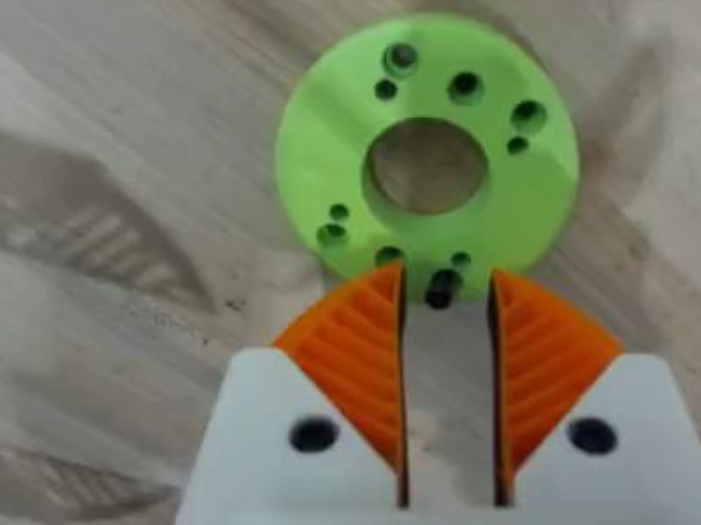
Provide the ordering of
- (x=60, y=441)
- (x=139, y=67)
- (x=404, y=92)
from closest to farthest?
(x=404, y=92) < (x=139, y=67) < (x=60, y=441)

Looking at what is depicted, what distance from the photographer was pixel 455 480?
0.877 feet

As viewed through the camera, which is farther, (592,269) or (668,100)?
(592,269)

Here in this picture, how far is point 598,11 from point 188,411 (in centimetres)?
20.7

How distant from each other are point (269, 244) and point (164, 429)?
0.100m

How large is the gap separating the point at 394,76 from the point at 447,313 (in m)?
0.092

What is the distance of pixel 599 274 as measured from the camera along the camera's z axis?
0.700 feet

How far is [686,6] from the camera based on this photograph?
6.72 inches

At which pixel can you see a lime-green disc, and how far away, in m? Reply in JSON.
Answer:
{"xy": [429, 157], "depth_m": 0.201}

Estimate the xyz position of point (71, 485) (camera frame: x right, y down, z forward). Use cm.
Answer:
(-11.9, 9.7, 29.5)

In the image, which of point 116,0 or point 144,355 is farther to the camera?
point 144,355

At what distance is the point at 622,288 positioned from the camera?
0.215 metres

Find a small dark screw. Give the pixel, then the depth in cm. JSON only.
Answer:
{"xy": [441, 288], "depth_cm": 19.5}

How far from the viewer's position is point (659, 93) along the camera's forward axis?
7.20 inches

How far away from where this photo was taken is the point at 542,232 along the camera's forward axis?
190mm

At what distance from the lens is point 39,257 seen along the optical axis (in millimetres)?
239

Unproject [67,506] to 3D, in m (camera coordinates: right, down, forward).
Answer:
(-0.123, 0.108, 0.301)

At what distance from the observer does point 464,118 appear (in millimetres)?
175
